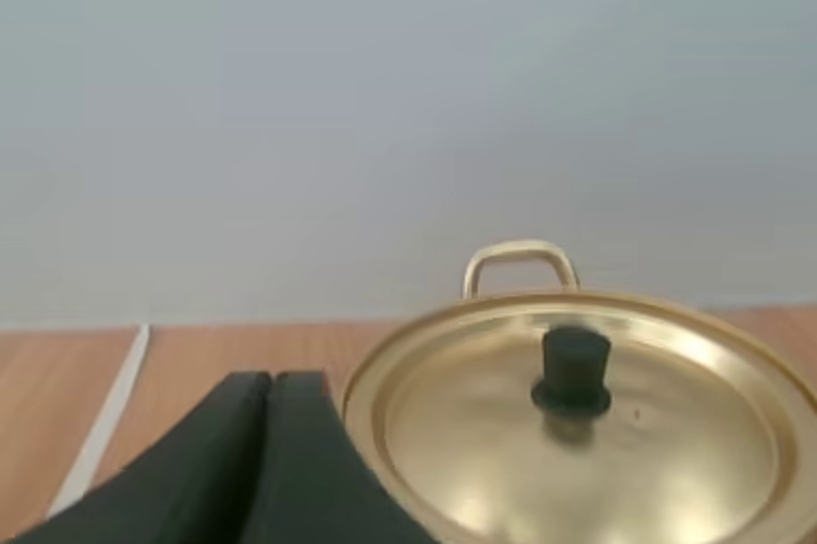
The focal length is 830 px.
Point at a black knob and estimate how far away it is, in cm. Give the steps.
Pixel: (570, 365)
Opposite edges: (571, 414), (574, 325)
Size in pixels = √((574 − 571)² + (414 − 325)²) = 89 px
Actual size ≈ 3.1 cm
Distance from the camera = focal length × actual size / size in pixels = 830 × 3.1 / 89 = 28.9 cm
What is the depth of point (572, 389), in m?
0.29
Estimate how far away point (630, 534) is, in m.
0.24
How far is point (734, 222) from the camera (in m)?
0.49
